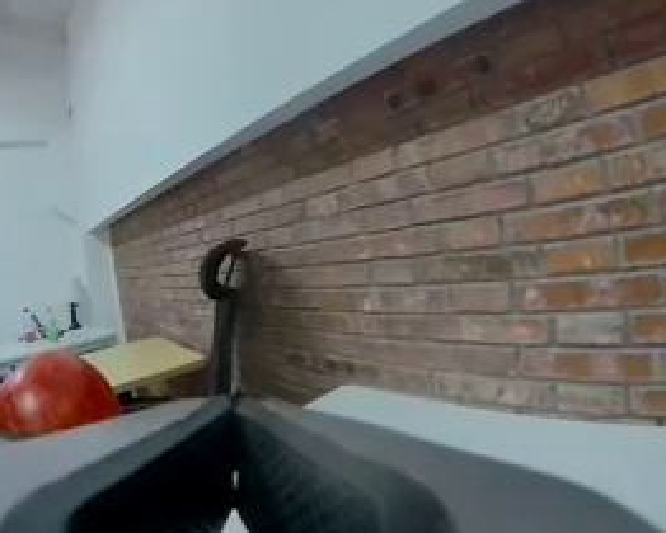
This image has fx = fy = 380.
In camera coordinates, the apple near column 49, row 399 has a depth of 15 cm.
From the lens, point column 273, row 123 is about 88 cm away.
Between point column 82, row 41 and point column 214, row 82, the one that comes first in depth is point column 214, row 82.
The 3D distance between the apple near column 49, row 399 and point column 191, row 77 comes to 106 cm.
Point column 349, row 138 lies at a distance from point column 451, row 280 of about 37 cm.
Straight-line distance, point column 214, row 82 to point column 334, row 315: 69 cm.
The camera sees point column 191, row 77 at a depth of 98 cm.
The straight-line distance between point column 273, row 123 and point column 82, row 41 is 189 cm.
